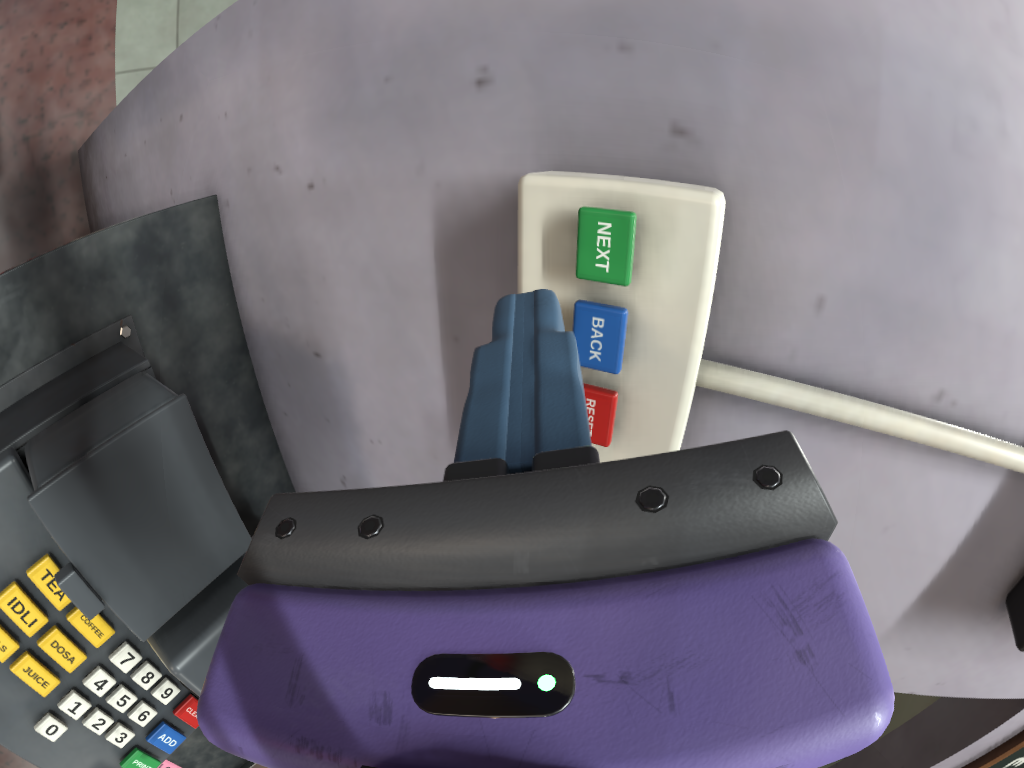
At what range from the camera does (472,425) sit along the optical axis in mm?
96

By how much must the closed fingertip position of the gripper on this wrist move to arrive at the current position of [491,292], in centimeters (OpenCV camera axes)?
(-2.0, -4.0, 13.5)

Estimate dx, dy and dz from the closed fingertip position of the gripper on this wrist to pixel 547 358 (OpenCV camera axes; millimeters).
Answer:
(1, 13, -43)

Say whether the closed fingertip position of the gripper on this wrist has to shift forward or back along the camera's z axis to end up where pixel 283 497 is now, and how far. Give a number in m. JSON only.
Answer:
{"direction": "back", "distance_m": 0.076}

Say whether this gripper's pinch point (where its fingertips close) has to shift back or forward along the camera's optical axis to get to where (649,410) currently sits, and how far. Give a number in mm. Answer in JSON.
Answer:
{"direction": "forward", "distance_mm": 75}

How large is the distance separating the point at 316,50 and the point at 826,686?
16.01 inches

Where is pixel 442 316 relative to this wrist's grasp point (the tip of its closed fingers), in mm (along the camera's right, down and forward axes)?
(-57, -29, 163)

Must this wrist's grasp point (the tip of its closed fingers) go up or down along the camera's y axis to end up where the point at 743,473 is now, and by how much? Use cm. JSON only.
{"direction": "down", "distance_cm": 3.2}

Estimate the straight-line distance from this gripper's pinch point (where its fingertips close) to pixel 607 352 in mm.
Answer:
70

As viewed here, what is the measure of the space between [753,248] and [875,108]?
10.3 centimetres

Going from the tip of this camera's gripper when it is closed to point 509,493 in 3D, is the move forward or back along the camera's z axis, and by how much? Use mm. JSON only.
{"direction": "back", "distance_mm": 86}

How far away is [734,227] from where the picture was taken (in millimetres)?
200

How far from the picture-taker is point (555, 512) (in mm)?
62

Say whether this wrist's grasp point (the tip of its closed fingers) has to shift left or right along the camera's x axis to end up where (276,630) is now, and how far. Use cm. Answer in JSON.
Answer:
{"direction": "left", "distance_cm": 4.1}

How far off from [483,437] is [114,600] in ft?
1.054

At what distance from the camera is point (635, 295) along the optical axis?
203 mm

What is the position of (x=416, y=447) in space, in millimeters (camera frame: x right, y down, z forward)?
(-87, 58, 399)

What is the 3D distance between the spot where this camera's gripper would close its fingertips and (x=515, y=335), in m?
0.031

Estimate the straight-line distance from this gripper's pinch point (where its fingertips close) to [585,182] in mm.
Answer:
86

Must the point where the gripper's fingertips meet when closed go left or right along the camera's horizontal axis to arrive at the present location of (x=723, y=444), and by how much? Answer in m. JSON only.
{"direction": "right", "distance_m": 0.026}
